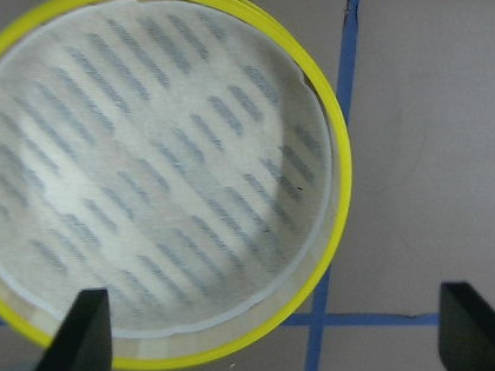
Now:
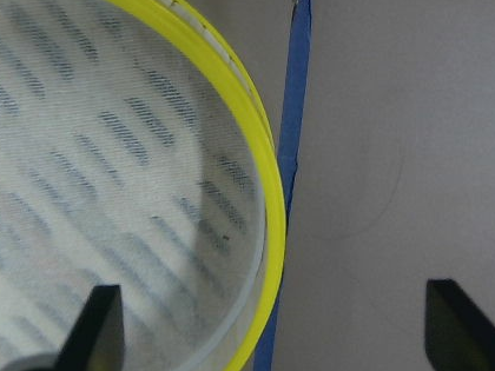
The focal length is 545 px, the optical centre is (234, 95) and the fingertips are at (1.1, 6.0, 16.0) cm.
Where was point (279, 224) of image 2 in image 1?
[347, 174]
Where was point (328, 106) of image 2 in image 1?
[370, 90]
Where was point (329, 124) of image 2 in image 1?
[371, 103]
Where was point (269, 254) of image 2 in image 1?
[340, 198]
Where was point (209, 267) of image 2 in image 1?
[287, 212]
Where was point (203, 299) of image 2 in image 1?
[282, 237]
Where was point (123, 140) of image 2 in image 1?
[225, 117]
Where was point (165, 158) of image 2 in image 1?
[256, 130]
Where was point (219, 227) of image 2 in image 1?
[295, 181]
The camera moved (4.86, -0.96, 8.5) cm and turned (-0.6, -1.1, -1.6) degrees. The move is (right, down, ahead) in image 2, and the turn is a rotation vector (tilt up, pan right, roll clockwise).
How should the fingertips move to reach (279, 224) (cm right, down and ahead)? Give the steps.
Same point in image 1: (347, 174)
Lens distortion: small
Without the rotation = (347, 174) rotated by (0.6, 1.1, 1.6) degrees = (356, 172)
Shift in x = 356 - 279 = 77 px
Pixels from centre = 356 - 234 = 122 px
Depth = (focal length * move right - pixels from centre * move ahead) / shift = (545 * 4.86 - 122 * 8.5) / 77 = (2648.7 - 1037) / 77 = 1611.7 / 77 = 20.9 cm
Right of the camera = (x - centre x) * depth / focal length = (279 - 234) * 20.9 / 545 = 1.7 cm
Down from the camera = (y - centre y) * depth / focal length = (224 - 95) * 20.9 / 545 = 4.9 cm
Offset = (right, down, depth) - fingertips = (1.7, 4.9, 20.9) - (1.1, 6.0, 16.0) = (0.6, -1.1, 4.9) cm
Between the fingers? no
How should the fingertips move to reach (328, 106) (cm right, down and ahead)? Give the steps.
Same point in image 1: (370, 90)
Lens distortion: small
Without the rotation = (370, 90) rotated by (0.6, 1.1, 1.6) degrees = (381, 88)
Shift in x = 381 - 328 = 53 px
Pixels from centre = 381 - 234 = 147 px
Depth = (focal length * move right - pixels from centre * move ahead) / shift = (545 * 4.86 - 147 * 8.5) / 53 = (2648.7 - 1249.5) / 53 = 1399.2 / 53 = 26.4 cm
Right of the camera = (x - centre x) * depth / focal length = (328 - 234) * 26.4 / 545 = 4.6 cm
Down from the camera = (y - centre y) * depth / focal length = (106 - 95) * 26.4 / 545 = 0.5 cm
Offset = (right, down, depth) - fingertips = (4.6, 0.5, 26.4) - (1.1, 6.0, 16.0) = (3.5, -5.5, 10.4) cm
Between the fingers? no
